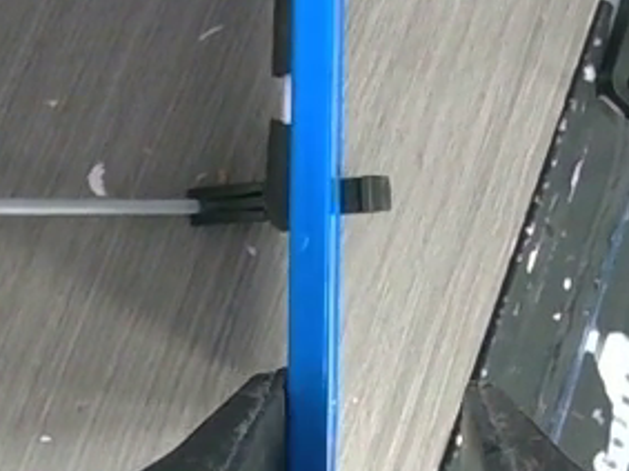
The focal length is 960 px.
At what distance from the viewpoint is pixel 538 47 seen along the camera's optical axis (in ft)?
1.43

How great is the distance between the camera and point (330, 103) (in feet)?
0.43

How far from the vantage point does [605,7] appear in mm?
464

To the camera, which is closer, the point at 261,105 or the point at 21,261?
the point at 21,261

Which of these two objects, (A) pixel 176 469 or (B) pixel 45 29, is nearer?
(A) pixel 176 469

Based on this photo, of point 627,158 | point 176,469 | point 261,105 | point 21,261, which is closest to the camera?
point 176,469

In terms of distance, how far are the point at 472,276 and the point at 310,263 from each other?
0.29 metres

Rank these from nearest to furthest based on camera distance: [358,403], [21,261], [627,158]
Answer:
[21,261], [358,403], [627,158]

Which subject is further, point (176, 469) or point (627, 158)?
point (627, 158)

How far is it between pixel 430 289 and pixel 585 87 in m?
0.14

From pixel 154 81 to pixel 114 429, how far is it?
0.12 m

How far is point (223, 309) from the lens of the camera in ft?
1.12

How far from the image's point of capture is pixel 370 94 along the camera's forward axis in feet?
1.24

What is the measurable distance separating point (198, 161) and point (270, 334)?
6.9 centimetres

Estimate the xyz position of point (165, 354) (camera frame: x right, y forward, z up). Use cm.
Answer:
(-5.0, 33.0, -4.1)

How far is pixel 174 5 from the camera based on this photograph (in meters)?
0.33

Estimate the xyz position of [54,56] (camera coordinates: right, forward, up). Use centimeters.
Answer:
(-7.9, 30.3, 5.4)

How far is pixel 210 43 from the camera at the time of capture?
335 mm

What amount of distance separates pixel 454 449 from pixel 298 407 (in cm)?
29.9

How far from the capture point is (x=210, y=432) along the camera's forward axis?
0.12m

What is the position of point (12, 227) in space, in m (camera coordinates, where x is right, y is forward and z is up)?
(-0.090, 0.298, 0.002)

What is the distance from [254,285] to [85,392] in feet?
0.23

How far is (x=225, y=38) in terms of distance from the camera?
0.34 metres
